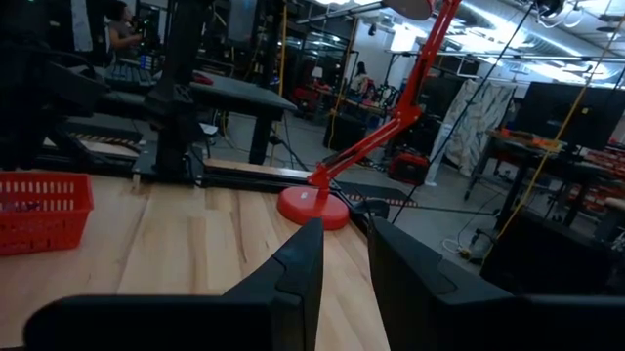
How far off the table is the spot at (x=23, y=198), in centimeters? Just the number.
2.3
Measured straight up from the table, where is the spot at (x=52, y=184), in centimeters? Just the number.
4.1
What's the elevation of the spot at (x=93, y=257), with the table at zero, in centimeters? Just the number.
0.0
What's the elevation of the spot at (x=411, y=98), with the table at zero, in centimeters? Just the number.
26.5
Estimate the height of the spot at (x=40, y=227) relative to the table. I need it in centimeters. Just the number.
3.1
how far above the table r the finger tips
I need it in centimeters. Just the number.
22.2
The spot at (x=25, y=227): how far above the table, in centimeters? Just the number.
3.3
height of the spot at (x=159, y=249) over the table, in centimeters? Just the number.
0.0
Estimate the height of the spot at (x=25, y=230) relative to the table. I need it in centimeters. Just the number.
3.0
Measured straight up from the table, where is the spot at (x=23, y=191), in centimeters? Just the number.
3.1
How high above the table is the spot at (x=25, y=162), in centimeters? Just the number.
7.9
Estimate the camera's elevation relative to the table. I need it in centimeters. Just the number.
27.1
